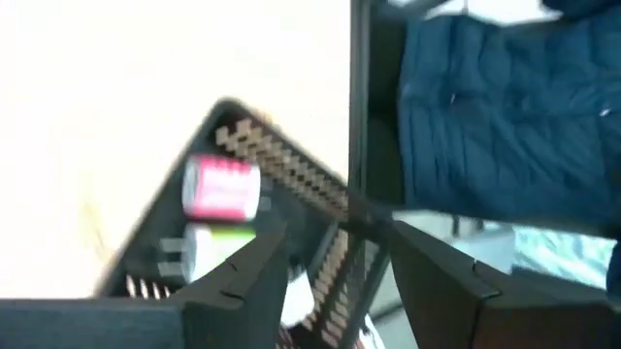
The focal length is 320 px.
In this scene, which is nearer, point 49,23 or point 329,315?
point 49,23

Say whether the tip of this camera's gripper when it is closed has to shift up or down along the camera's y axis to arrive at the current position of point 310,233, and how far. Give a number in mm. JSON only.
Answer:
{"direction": "down", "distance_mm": 23}

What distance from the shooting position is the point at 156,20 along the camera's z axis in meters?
0.168

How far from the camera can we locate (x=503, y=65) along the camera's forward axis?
21.02 inches

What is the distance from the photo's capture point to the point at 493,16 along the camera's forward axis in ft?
2.040

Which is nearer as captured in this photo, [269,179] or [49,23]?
[49,23]

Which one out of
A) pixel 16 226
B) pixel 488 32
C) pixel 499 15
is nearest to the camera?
pixel 16 226

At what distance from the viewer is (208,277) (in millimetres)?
66

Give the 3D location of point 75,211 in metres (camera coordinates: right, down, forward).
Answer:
(-0.118, 0.017, 0.155)

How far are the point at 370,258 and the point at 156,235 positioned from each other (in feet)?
0.465

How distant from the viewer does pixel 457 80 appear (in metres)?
0.545

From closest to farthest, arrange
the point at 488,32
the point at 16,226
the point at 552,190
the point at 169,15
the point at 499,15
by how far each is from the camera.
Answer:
the point at 16,226, the point at 169,15, the point at 552,190, the point at 488,32, the point at 499,15

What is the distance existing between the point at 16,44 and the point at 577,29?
0.687m

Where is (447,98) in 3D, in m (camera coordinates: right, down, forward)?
(0.238, -0.140, 0.554)

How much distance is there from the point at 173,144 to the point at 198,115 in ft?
0.074

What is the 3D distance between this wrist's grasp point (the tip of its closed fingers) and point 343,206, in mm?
108

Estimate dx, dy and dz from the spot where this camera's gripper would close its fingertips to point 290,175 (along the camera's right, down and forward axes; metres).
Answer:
(-0.024, -0.020, 0.086)

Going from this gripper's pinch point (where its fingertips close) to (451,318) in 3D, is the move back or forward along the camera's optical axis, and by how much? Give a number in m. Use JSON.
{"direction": "back", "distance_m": 0.041}

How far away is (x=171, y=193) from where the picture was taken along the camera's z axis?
16.3 centimetres

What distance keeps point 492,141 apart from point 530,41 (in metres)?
0.187

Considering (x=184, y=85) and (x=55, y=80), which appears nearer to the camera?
(x=55, y=80)

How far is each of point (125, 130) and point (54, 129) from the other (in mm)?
29

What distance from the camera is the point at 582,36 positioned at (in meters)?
0.490

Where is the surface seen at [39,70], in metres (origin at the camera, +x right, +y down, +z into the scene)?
(-0.125, -0.049, 0.142)

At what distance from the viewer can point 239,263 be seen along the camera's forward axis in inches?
2.85

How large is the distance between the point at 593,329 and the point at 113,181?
0.188 m

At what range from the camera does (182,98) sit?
0.180 m
